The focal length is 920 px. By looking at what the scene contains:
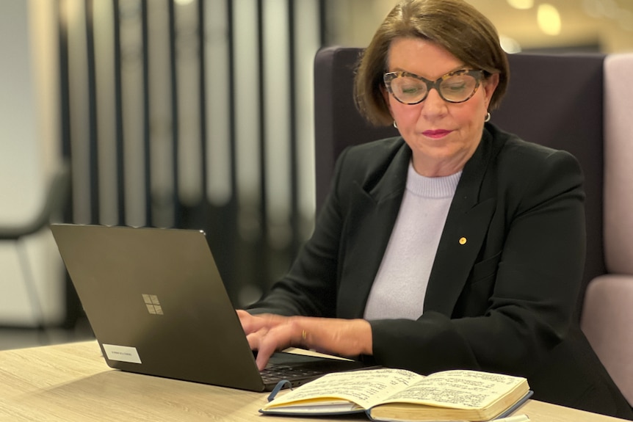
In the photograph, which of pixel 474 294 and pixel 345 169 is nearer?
pixel 474 294

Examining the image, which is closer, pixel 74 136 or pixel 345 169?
pixel 345 169

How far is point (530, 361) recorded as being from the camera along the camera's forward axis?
4.93ft

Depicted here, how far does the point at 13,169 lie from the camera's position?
13.8ft

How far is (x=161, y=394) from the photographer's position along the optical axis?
1.16m

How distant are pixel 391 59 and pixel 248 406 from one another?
874mm

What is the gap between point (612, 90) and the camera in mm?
2146

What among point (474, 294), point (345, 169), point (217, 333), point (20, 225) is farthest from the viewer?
point (20, 225)

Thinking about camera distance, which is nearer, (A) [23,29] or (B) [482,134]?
(B) [482,134]

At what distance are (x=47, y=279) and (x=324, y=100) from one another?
2.46 meters

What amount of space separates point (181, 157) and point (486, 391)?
3.38 m

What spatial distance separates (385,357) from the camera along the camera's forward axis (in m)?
1.37

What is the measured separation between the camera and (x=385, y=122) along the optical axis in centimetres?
192

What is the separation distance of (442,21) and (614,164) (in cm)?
72

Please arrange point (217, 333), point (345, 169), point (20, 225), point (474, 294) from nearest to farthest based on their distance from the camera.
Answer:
point (217, 333), point (474, 294), point (345, 169), point (20, 225)

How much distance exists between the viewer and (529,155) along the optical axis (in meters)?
1.67

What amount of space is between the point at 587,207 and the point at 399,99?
0.71 meters

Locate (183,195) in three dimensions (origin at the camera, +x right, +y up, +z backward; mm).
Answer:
(-621, 72, -4270)

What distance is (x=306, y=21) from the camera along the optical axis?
15.1 ft

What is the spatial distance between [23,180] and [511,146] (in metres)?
3.04

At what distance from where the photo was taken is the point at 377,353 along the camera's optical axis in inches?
53.6

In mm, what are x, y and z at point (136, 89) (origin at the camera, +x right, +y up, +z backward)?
(-816, 548, -4145)

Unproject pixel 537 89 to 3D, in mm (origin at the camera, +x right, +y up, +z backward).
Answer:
(526, 288, -2178)
